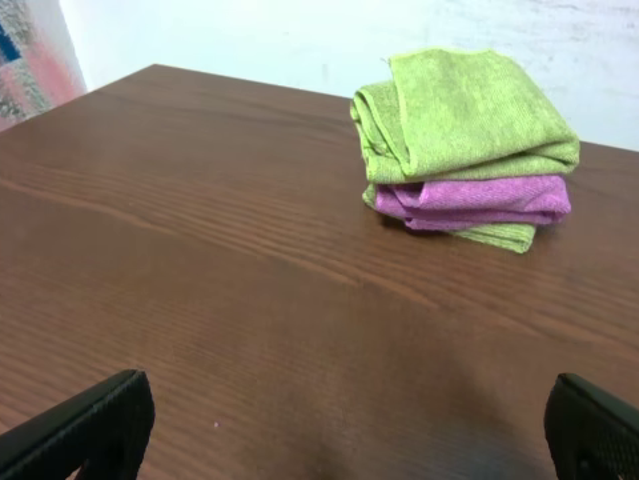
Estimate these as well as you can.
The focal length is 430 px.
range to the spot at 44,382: 266 millimeters
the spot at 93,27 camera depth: 777 millimeters
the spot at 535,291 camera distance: 325 millimeters
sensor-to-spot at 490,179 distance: 318 millimeters
